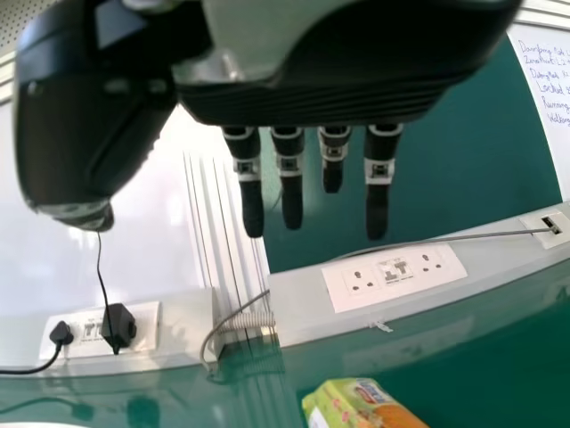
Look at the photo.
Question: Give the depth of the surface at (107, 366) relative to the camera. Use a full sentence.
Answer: Measured from the camera, the surface at (107, 366) is 430 mm away.

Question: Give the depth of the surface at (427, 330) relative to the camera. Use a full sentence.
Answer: Measured from the camera, the surface at (427, 330) is 413 mm away.

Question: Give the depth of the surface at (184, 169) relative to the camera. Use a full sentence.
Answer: Measured from the camera, the surface at (184, 169) is 583 mm away.

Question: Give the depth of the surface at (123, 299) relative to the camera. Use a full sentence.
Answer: Measured from the camera, the surface at (123, 299) is 549 mm away.

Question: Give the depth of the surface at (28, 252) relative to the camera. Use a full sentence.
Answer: Measured from the camera, the surface at (28, 252) is 536 mm away.

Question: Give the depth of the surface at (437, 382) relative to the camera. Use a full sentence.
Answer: Measured from the camera, the surface at (437, 382) is 307 mm away.

